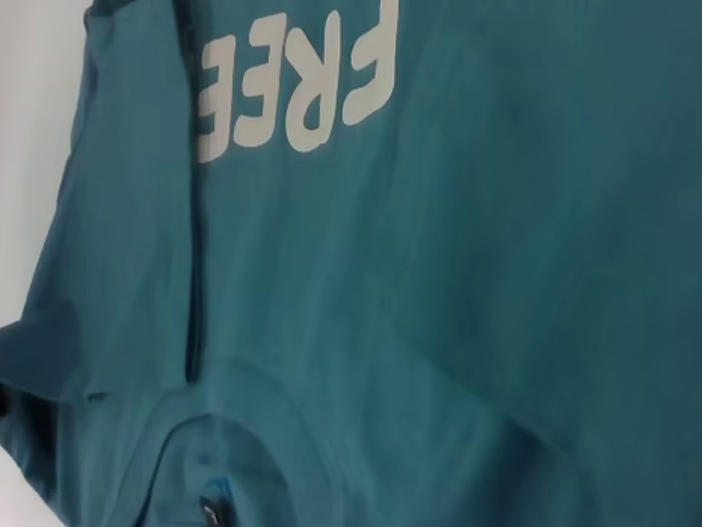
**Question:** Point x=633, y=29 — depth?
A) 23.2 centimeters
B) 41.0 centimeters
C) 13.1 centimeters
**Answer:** A

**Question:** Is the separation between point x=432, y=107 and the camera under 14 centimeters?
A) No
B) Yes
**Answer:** A

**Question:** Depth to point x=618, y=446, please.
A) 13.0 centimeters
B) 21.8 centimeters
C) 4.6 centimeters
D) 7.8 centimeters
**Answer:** B

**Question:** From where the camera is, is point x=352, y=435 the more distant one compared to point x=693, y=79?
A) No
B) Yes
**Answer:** B

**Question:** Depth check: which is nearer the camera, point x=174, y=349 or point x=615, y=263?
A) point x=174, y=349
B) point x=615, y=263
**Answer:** B

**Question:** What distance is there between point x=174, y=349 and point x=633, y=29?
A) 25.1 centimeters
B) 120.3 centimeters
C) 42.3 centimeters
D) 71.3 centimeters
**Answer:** A

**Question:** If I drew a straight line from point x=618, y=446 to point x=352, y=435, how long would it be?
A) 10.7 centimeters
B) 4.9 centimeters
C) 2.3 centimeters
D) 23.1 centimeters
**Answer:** A

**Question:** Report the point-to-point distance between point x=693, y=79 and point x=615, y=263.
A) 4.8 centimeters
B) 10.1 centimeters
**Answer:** A

